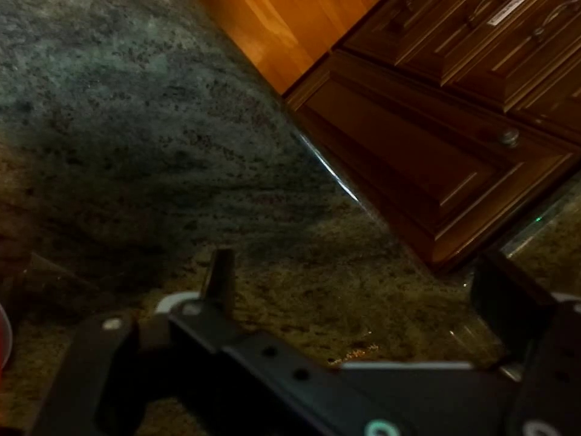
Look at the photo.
By my estimate, the point at x=118, y=338 is 101 mm from the camera.
The range offset of the bottom cabinet door near x=409, y=145 beyond the table near x=119, y=120 is 509 mm.
The camera is separated from the point at x=157, y=154 by 344 mm.
In this image, the depth of the point at x=292, y=217 is roughly 422 mm.
The actual distance between the table near x=119, y=120 and the bottom cabinet door near x=409, y=145 is close to 617 mm.
For the point at x=160, y=251 versus the point at x=311, y=87, the deeper object is the point at x=311, y=87.
